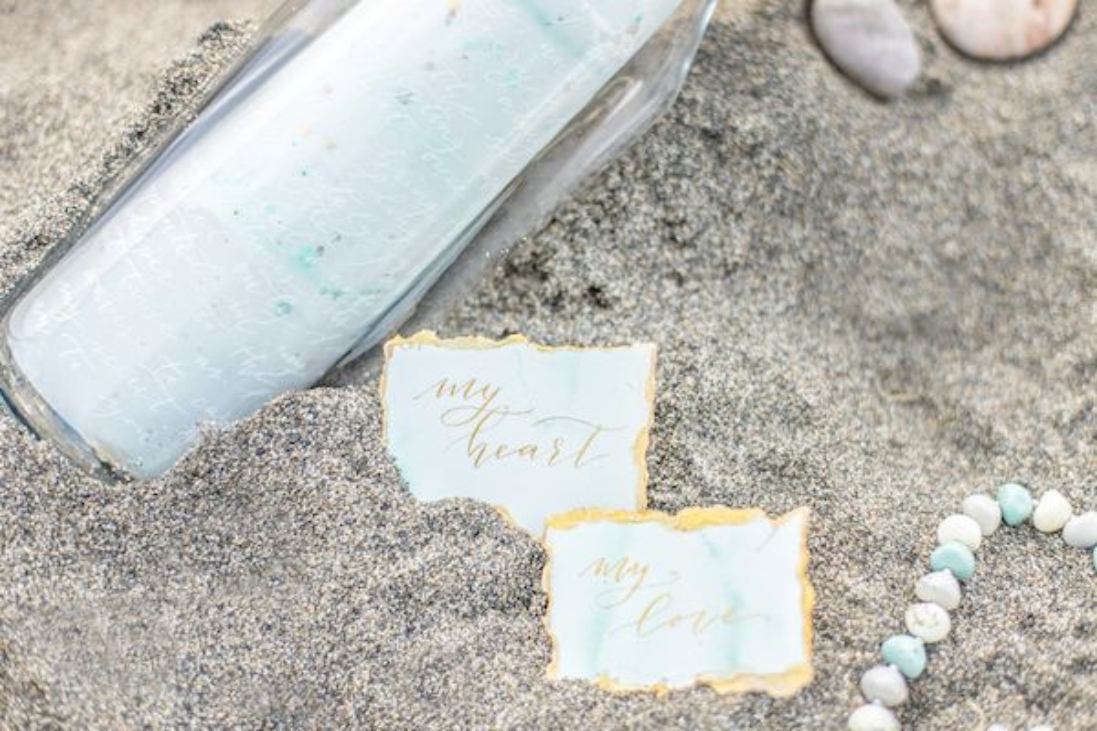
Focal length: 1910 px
Need depth of the marble place card at column 681, row 600 from the camera. Answer: 21.5 in
What distance separates the agate place card at column 520, row 423 from the camera? Answer: 22.3 in
Need depth of the point at column 72, row 222 from the camera. Answer: 22.8 in
I want to know how far the point at column 770, row 399 is from the camera. Answer: 23.0 in
I want to know how far the point at column 0, row 543 is from the camera. Answer: 21.5 in
What depth does the camera see the point at column 712, row 370 at? Answer: 23.0 in
The marble place card at column 681, row 600 and the agate place card at column 520, row 423: distance? Answer: 2.8 in
